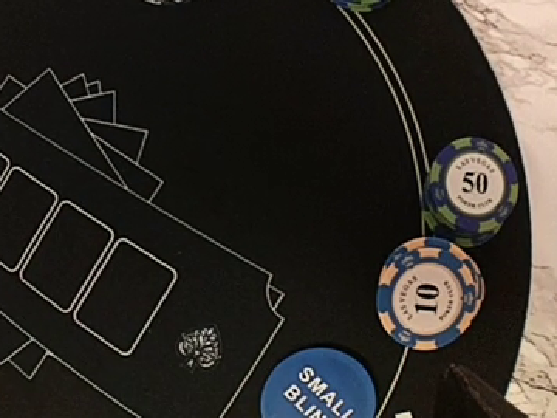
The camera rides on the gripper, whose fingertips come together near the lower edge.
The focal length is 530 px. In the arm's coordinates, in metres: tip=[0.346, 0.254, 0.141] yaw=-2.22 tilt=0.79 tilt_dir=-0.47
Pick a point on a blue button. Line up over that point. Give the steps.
Blue button: pixel (319, 394)
Where the gripper would land: (270, 357)
Error right in the picture ≈ 0.021 m
Error up in the picture ≈ -0.016 m
Picture right, in the arm's axes = (cos(yaw), sin(yaw)) = (cos(-2.22), sin(-2.22)) = (-0.605, -0.797)
Picture up, in the arm's axes = (-sin(yaw), cos(yaw)) = (0.797, -0.605)
Move = error right * picture right + error up * picture up = 0.021 * (-0.605, -0.797) + (-0.016) * (0.797, -0.605) = (-0.025, -0.007) m
Goal = tip + move = (0.346, 0.254) + (-0.025, -0.007) = (0.321, 0.247) m
Distance to move = sqrt((-0.025)^2 + (-0.007)^2) = 0.026 m
Lined up already (within 0.02 m)? 0.026 >= 0.02, so no
